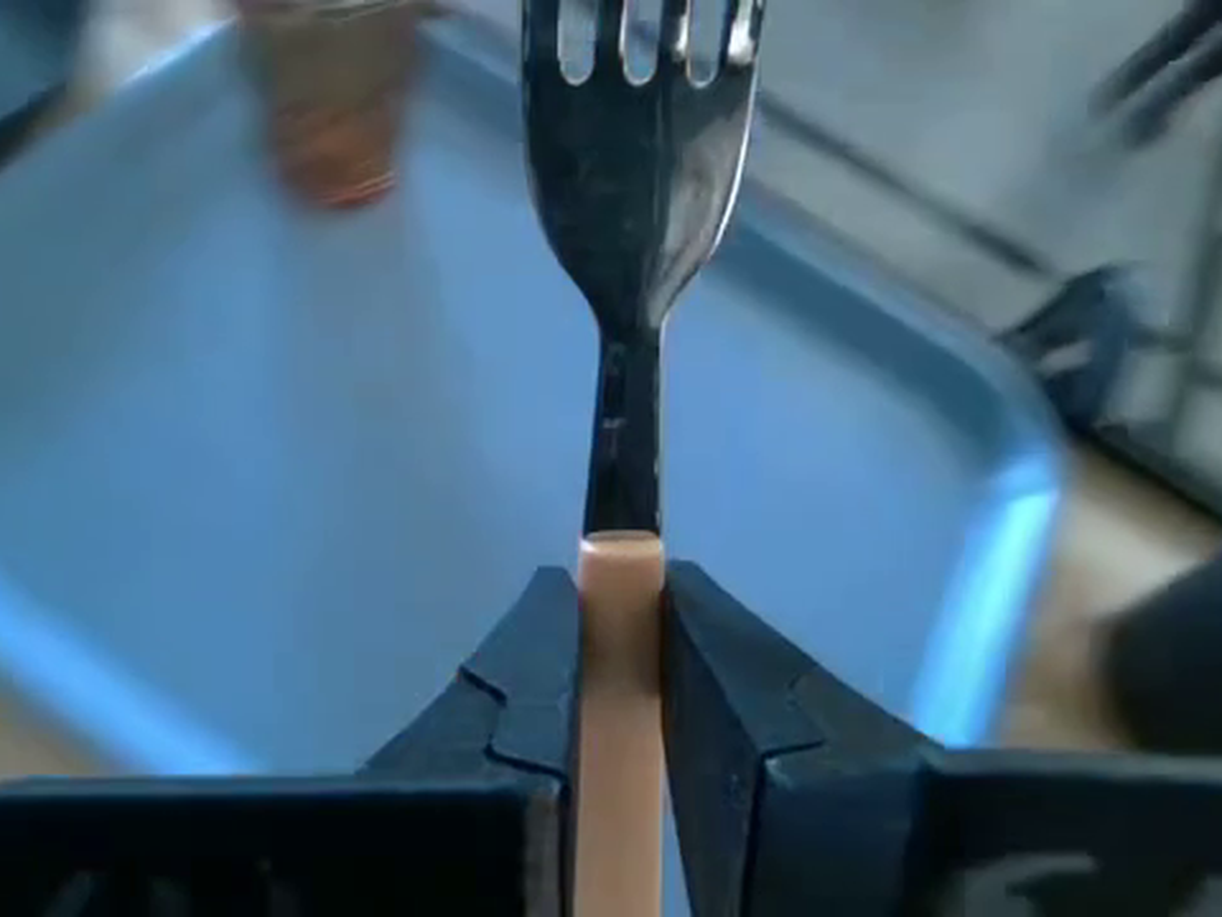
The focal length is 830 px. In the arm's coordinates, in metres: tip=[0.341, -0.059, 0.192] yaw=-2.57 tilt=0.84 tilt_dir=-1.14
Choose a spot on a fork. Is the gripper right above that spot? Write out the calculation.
Fork: pixel (632, 154)
Going straight down, the gripper lands at: (613, 601)
Error right in the picture ≈ -0.005 m, ignoring height (the point only appears right of the landing spot because of the viewpoint)
Error up in the picture ≈ 0.045 m
Picture right, in the arm's axes = (cos(yaw), sin(yaw)) = (cos(-2.57), sin(-2.57)) = (-0.841, -0.541)
Picture up, in the arm's axes = (-sin(yaw), cos(yaw)) = (0.541, -0.841)
Move = error right × picture right + error up × picture up = -0.005 × (-0.841, -0.541) + 0.045 × (0.541, -0.841) = (0.029, -0.035) m
New position = tip + move = (0.341, -0.059) + (0.029, -0.035) = (0.370, -0.094) m
Distance to move = √(0.029² + (-0.035)²) = 0.045 m
Lined up (within 0.02 m)? 0.045 ≥ 0.02, so no
